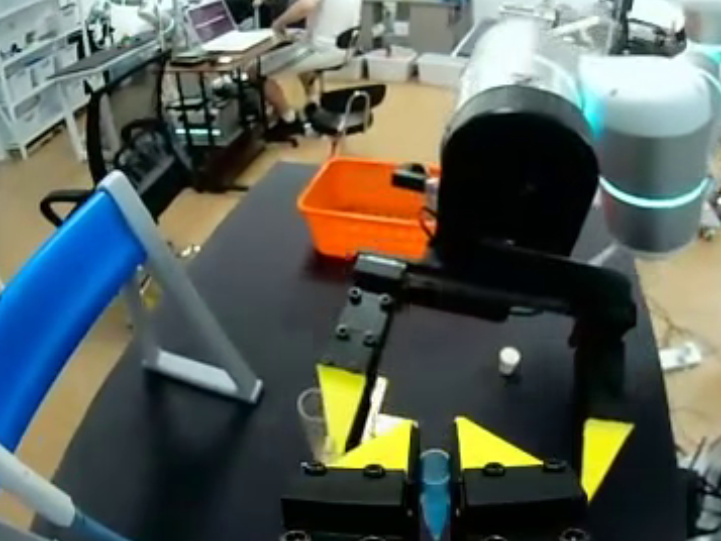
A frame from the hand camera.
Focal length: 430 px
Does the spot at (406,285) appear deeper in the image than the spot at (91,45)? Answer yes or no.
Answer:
No
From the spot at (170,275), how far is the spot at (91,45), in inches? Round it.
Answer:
197
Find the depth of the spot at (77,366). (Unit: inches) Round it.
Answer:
56
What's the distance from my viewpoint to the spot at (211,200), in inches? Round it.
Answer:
87
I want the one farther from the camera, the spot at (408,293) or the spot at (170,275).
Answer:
spot at (170,275)
